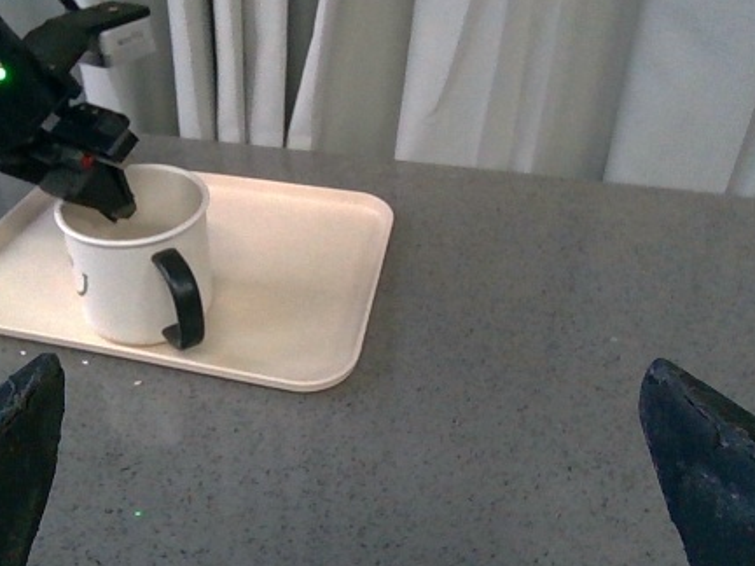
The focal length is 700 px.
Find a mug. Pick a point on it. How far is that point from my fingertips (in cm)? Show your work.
Where the fingertips would meet: at (350, 377), depth ≈ 10.0 cm
Mug: at (142, 266), depth ≈ 40.4 cm
Forward = object depth - fingertip depth = 40.4 - 10.0 = 30.4 cm
Right of the fingertips ≈ -9.7 cm
Down from the fingertips ≈ 0.4 cm
Distance = √(forward² + right² + down²) = √(30.4² + (-9.7)² + 0.4²) = 31.9 cm
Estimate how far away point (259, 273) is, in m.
0.521
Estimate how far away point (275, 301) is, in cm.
49.2
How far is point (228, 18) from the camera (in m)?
0.624
